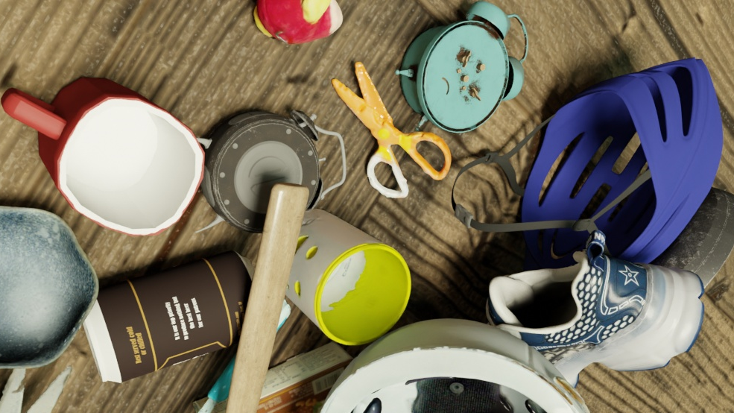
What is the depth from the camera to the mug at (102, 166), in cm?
43.6
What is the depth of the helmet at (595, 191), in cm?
61.0
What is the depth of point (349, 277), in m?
0.513
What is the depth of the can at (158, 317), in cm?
52.0
